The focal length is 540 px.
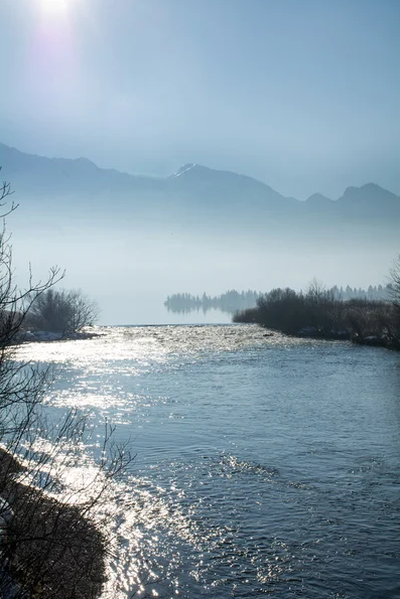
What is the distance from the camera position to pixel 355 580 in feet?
29.0

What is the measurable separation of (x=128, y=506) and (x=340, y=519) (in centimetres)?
448

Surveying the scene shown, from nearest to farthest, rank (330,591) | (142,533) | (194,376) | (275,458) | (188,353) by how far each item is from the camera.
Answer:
(330,591) → (142,533) → (275,458) → (194,376) → (188,353)

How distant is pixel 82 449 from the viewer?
15513 millimetres

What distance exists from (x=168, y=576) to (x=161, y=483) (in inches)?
175

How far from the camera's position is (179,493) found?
12706 mm

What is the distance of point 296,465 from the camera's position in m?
14.5

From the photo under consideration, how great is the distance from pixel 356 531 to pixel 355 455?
5091 mm

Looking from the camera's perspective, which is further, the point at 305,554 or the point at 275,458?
the point at 275,458

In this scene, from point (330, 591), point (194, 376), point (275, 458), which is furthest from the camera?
point (194, 376)

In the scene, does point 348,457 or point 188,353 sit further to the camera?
point 188,353

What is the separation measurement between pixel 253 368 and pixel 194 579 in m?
26.4

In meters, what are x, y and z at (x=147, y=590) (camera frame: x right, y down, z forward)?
(-0.82, 4.55, 8.43)

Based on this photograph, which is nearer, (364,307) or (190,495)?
(190,495)

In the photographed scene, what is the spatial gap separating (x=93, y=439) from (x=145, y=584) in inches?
358

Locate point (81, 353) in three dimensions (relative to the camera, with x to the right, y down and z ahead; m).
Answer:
(-10.43, 4.79, 47.29)

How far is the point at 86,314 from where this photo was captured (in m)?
78.7

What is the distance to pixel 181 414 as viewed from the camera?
70.5 feet

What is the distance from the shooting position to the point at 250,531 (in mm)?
10744

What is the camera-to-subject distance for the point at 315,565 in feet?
30.6

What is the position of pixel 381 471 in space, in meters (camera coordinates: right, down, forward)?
(4.71, 4.48, 14.01)

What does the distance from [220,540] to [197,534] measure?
511mm

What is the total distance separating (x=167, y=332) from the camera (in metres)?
75.0
